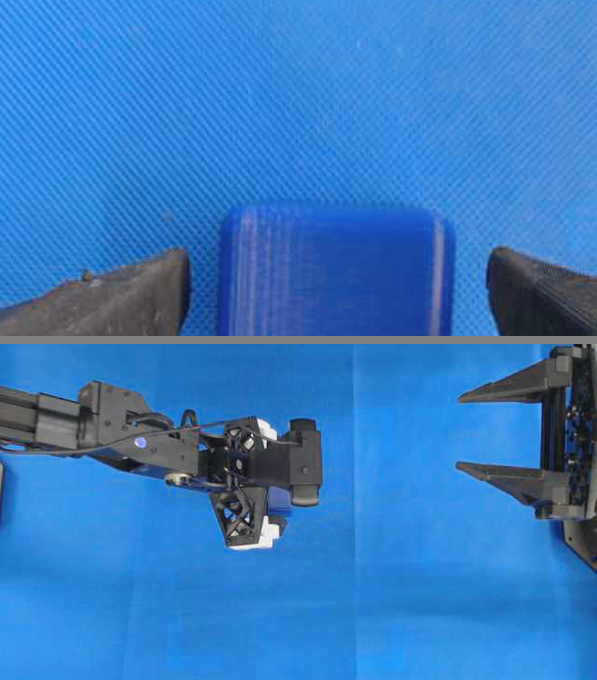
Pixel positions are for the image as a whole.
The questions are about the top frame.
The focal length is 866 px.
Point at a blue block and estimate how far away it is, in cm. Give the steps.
Location: (335, 323)
Edges: (218, 320), (450, 329)
Size in the image = sqrt((450 - 218)**2 + (329 - 320)**2) = 232 px
Actual size ~ 4.0 cm
Distance = focal length * actual size / size in the image = 866 * 4.0 / 232 = 14.9 cm
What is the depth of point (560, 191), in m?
0.186
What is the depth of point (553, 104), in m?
0.185
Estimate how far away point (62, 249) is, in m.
0.186
